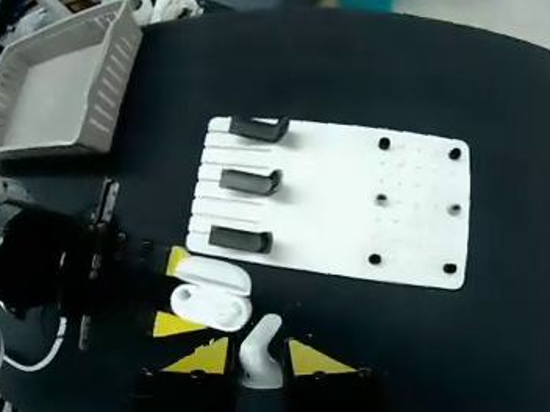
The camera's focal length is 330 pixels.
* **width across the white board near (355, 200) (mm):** 160
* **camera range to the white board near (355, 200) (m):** 0.325
